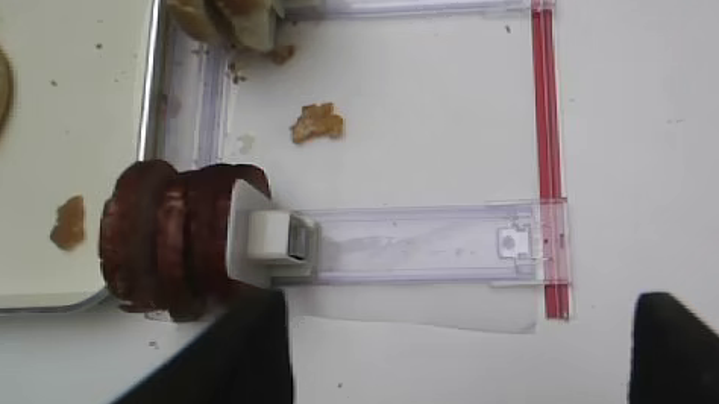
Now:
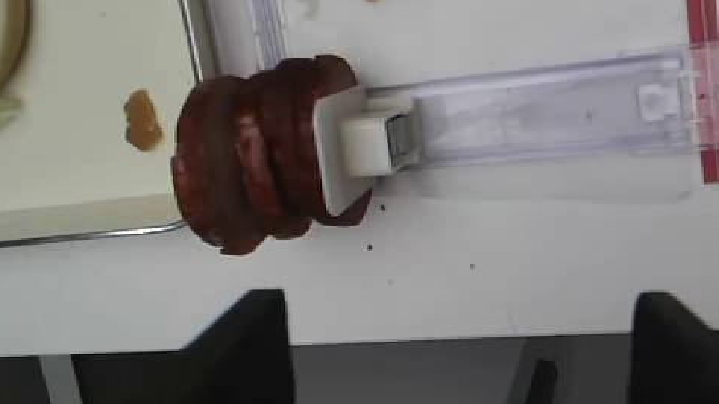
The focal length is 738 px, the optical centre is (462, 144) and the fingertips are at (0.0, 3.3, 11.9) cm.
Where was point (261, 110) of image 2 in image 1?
[188, 189]
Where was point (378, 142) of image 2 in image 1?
[280, 228]
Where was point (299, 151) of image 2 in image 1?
[212, 223]
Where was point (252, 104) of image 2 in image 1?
[182, 184]
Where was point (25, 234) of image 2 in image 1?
out of view
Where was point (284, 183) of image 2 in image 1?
[192, 251]
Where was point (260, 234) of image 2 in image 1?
[159, 301]
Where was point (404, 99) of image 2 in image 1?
[308, 217]
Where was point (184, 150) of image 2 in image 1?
[118, 195]
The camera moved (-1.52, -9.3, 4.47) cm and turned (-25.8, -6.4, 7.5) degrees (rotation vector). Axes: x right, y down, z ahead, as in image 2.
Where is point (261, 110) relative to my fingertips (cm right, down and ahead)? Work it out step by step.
In image 1: (188, 189)
Lens distortion: small
With the camera's turn undone = (188, 189) rotated by (25.8, 6.4, -7.5) degrees = (251, -121)
Disparity in y = -121 − 110 = -231 px
Pixels from centre = -121 − 144 = -265 px
Depth = (focal length × move down − pixels from centre × move ahead) ÷ disparity = (738 × (-9.3) − (-265) × 4.47) ÷ (-231) = (-6863.4 − (-1184.55)) ÷ (-231) = -5678.85 ÷ (-231) = 24.6 cm
Right of the camera = (x − centre x) × depth ÷ focal length = (261 − 462) × 24.6 ÷ 738 = -6.7 cm
Down from the camera = (y − centre y) × depth ÷ focal length = (110 − 144) × 24.6 ÷ 738 = -1.1 cm
From the fingertips = (right, down, depth) − fingertips = (-6.7, -1.1, 24.6) − (0.0, 3.3, 11.9) = (-6.7, -4.4, 12.7) cm
Between the fingers? no
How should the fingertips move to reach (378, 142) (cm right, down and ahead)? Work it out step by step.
In image 1: (280, 228)
Lens distortion: small
With the camera's turn undone = (280, 228) rotated by (25.8, 6.4, -7.5) degrees = (351, -93)
Disparity in y = -93 − 142 = -235 px
Pixels from centre = -93 − 144 = -237 px
Depth = (focal length × move down − pixels from centre × move ahead) ÷ disparity = (738 × (-9.3) − (-237) × 4.47) ÷ (-235) = (-6863.4 − (-1059.39)) ÷ (-235) = -5804.01 ÷ (-235) = 24.7 cm
Right of the camera = (x − centre x) × depth ÷ focal length = (378 − 462) × 24.7 ÷ 738 = -2.8 cm
Down from the camera = (y − centre y) × depth ÷ focal length = (142 − 144) × 24.7 ÷ 738 = -0.1 cm
From the fingertips = (right, down, depth) − fingertips = (-2.8, -0.1, 24.7) − (0.0, 3.3, 11.9) = (-2.8, -3.4, 12.8) cm
Between the fingers? no
